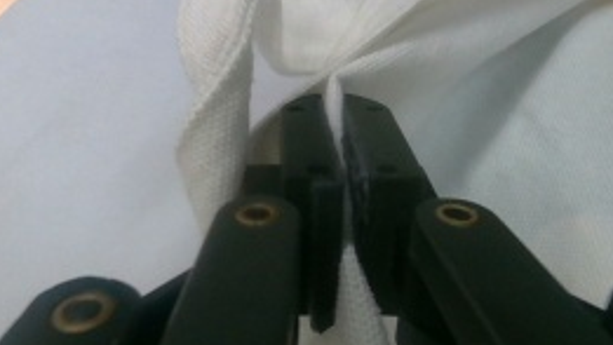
**How far away does the spot at pixel column 73, row 172 sit from the point where this was shot? (in inches)**
Close to 7.6 inches.

**what is distance of the spot at pixel column 391, row 296 to the camera
(in inches)**
3.4 inches, roughly.

**Does the spot at pixel column 294, row 167 fall at a range of less than 2 inches from the camera?**
no

**Distance from camera to the spot at pixel column 219, row 113: does it exceed 2 inches?**
yes

**Is the spot at pixel column 600, row 195 or the spot at pixel column 29, row 137 the nearer one?**
Going with the spot at pixel column 600, row 195.

**what depth is the spot at pixel column 27, row 259 at
(in inches)**
The depth is 7.1 inches.

